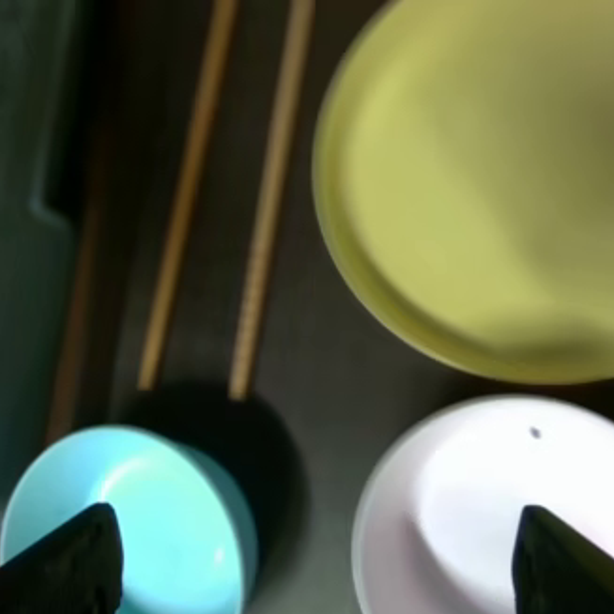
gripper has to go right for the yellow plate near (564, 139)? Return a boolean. True
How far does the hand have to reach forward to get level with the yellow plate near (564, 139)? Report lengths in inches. 7.9 in
